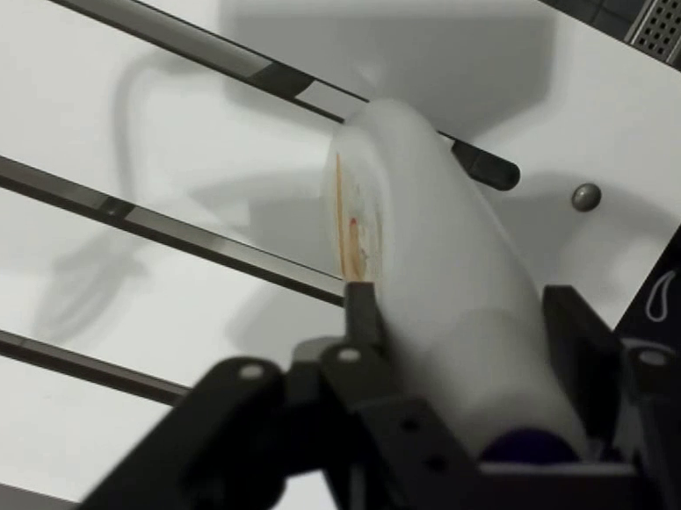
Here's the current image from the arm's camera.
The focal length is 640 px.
Along the viewing direction, how far away is the point at (569, 53)?

Approximately 0.298 m.

The point at (229, 247) is less than 0.15 m from camera, true?

No.

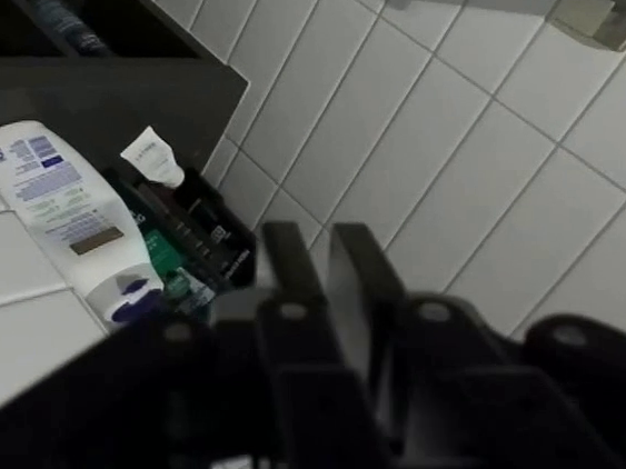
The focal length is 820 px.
Along the viewing direction, how far away is the point at (176, 47)?

Approximately 0.993 m.

The point at (304, 209) is less than 2 m from camera, true?

Yes.

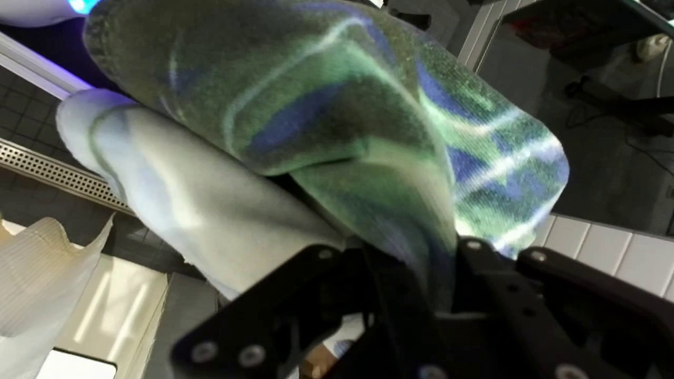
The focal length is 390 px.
Along the viewing direction, how far away is the point at (110, 311)?

Approximately 1.167 m.

The point at (185, 327) is less than 0.5 m from camera, true?

No.

